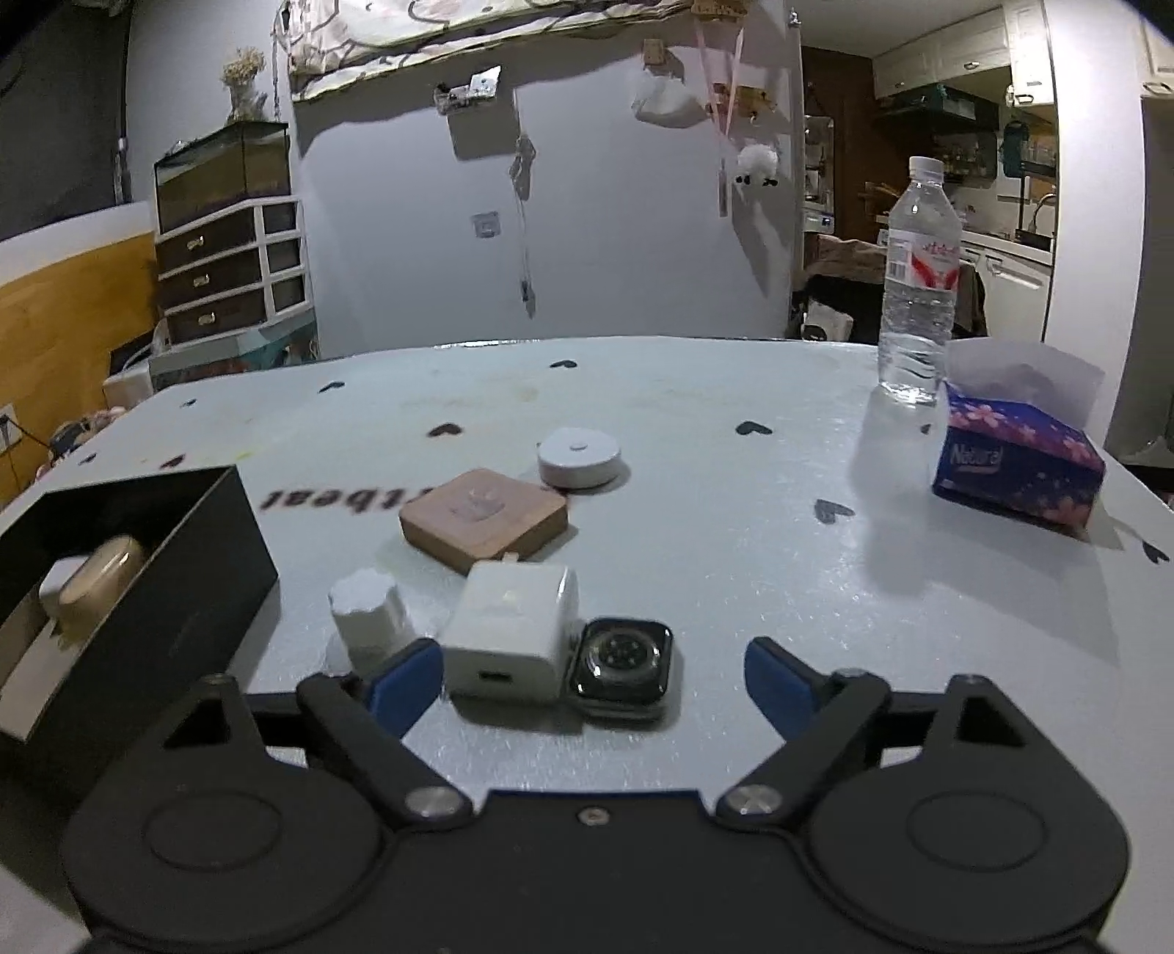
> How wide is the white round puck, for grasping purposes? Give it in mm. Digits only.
49
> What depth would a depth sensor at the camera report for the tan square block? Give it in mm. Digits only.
269
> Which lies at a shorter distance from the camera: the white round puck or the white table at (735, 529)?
white table
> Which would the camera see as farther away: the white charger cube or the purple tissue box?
purple tissue box
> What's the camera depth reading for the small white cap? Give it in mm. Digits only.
183
